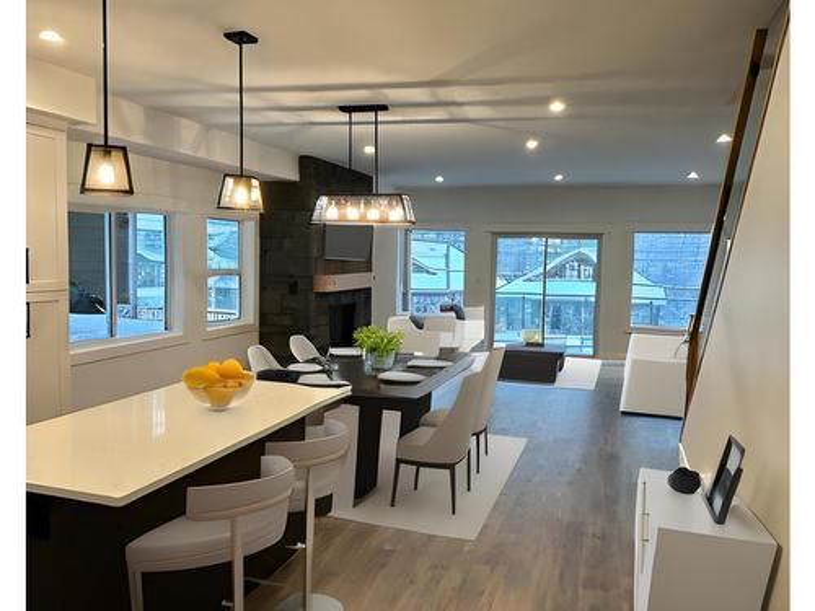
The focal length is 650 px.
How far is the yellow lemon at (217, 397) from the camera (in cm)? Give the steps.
Edge pixels: (204, 395), (235, 395)
Actual size ≈ 12.7 cm
Size in the image = 235 - 204 = 31 px
Depth = focal length × actual size / size in the image = 650 × 12.7 / 31 = 266.3 cm
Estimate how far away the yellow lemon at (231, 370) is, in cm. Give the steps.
Edge pixels: (219, 370), (244, 370)
Actual size ≈ 10.8 cm
Size in the image = 244 - 219 = 25 px
Depth = focal length × actual size / size in the image = 650 × 10.8 / 25 = 280.8 cm
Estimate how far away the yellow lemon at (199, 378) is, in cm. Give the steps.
Edge pixels: (182, 380), (218, 373)
Actual size ≈ 15.1 cm
Size in the image = √((218 - 182)² + (380 - 373)²) = 37 px
Depth = focal length × actual size / size in the image = 650 × 15.1 / 37 = 265.3 cm
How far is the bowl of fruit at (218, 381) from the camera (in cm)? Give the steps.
Edge pixels: (182, 381), (254, 381)
Actual size ≈ 30.2 cm
Size in the image = 254 - 182 = 72 px
Depth = focal length × actual size / size in the image = 650 × 30.2 / 72 = 272.6 cm
